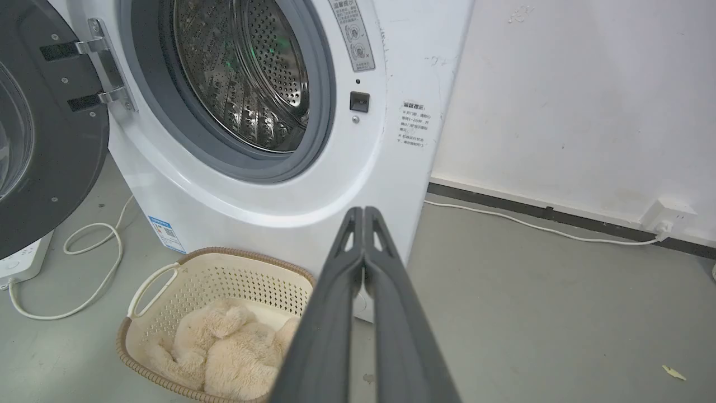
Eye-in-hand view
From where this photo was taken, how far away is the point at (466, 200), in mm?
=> The depth is 933 mm.
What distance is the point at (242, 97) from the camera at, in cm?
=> Maybe 47.9 cm.
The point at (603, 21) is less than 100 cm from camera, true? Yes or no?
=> yes
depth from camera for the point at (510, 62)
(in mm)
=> Roughly 670 mm from the viewpoint.
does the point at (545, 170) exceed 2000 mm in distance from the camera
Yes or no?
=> no
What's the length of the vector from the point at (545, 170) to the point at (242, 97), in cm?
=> Looks like 82.2 cm.
